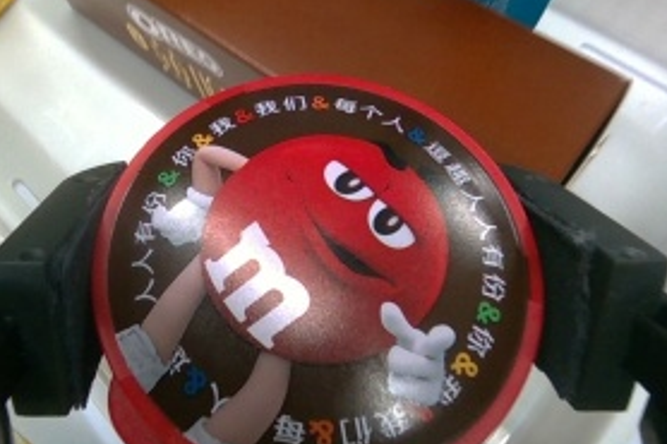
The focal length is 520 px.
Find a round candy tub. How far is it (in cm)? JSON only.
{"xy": [317, 282], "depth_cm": 7.4}
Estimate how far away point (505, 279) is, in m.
0.074
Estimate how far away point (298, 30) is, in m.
0.131
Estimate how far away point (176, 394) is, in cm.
6.8
